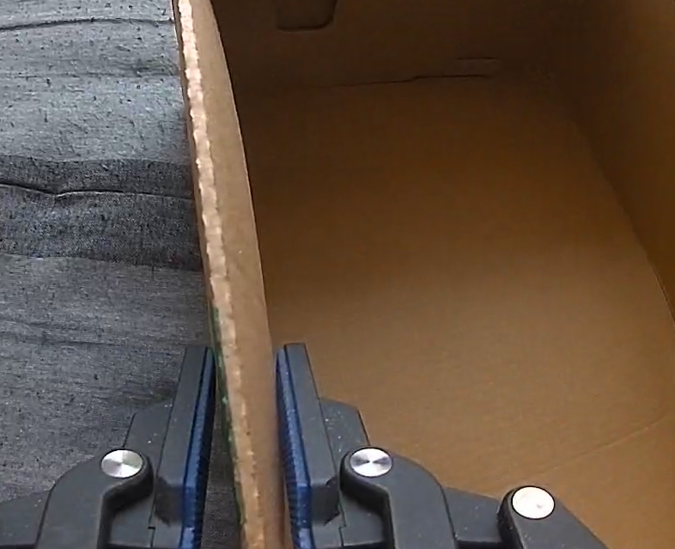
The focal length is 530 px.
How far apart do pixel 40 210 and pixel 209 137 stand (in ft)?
0.471

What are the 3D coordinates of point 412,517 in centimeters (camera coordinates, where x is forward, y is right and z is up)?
(7.3, 1.2, -3.6)

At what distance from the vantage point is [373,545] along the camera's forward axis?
7.2 cm

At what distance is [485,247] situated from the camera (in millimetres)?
226

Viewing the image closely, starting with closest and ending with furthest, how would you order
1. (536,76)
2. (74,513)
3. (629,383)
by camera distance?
(74,513) < (629,383) < (536,76)

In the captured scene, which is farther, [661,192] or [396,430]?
[661,192]

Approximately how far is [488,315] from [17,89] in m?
0.257

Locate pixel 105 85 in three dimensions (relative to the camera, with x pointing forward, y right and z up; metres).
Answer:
(0.240, -0.117, 0.097)

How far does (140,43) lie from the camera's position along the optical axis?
0.255 meters

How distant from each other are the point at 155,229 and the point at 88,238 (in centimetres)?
2.8

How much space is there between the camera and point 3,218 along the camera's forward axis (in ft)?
0.639

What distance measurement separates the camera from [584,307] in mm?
221

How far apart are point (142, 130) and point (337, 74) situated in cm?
9.9

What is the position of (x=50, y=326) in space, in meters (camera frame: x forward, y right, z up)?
(0.178, -0.107, -0.022)

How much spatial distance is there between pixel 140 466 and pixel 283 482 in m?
0.030

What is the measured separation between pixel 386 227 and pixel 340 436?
0.141m

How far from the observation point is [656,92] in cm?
21.1

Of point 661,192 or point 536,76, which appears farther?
point 536,76

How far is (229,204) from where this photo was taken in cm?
10.5

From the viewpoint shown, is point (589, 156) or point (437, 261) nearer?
point (437, 261)

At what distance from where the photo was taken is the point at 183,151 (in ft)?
0.741

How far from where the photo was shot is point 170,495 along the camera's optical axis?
0.073m

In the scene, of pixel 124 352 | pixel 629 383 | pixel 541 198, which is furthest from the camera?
pixel 541 198
